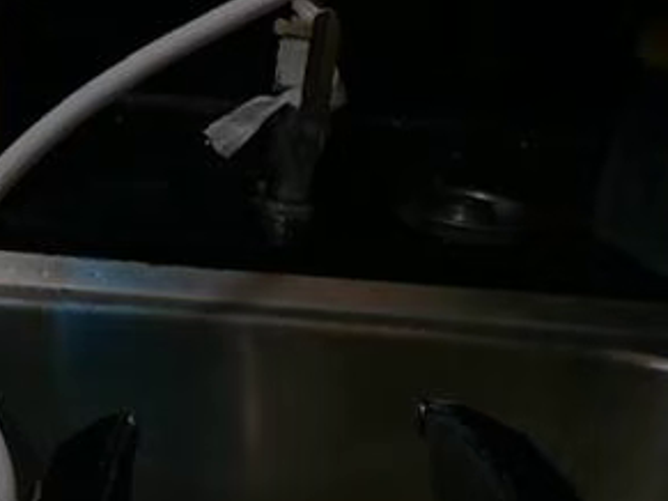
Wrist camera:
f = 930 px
the point at 377,332 range from camera ... 48.4 centimetres
depth of the point at 60,348 ... 46.1 centimetres
depth of the point at 1,313 ... 45.1 centimetres
the point at 111,495 vs the point at 343,332 farther ... the point at 343,332
the point at 306,67 z-depth ... 46.2 centimetres
the point at 53,304 depth estimate ... 45.6 centimetres
